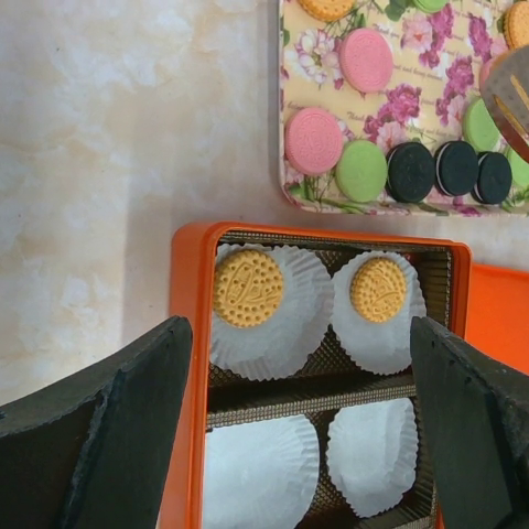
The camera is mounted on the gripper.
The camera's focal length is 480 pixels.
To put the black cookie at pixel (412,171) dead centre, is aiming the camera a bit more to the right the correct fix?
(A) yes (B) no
(A)
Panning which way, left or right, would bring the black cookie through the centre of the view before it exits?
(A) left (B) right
(B)
